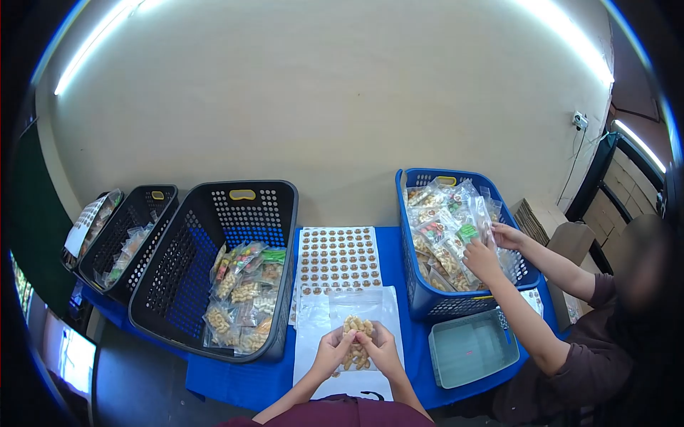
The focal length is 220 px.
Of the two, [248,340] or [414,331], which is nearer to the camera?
[248,340]

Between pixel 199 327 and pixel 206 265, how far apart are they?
254mm

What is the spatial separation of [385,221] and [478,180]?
47.0cm

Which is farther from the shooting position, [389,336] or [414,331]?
[414,331]

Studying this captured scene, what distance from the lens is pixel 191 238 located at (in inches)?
25.75

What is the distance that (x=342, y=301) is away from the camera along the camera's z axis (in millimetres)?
376

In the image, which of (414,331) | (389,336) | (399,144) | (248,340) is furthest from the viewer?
(399,144)

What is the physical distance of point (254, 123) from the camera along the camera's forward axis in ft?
2.483

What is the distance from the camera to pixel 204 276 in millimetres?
697

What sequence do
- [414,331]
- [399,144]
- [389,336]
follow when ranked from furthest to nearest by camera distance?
1. [399,144]
2. [414,331]
3. [389,336]

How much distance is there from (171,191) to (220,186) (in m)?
0.303

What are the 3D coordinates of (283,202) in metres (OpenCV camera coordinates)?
(-0.217, -0.051, 0.735)

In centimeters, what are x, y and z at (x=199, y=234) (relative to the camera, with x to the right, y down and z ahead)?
(-56.1, 6.8, 70.0)

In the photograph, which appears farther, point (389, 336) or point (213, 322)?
point (213, 322)

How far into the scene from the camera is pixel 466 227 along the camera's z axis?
0.724m

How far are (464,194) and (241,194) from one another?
84.2 cm

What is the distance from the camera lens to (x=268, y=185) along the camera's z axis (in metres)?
0.694

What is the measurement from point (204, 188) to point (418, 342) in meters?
0.926

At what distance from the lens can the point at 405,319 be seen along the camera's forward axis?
68.5cm

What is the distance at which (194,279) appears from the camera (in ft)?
2.094

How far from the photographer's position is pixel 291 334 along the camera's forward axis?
2.068 ft

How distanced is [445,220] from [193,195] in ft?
3.025

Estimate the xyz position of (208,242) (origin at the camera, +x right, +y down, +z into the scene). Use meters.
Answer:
(-0.557, 0.103, 0.760)
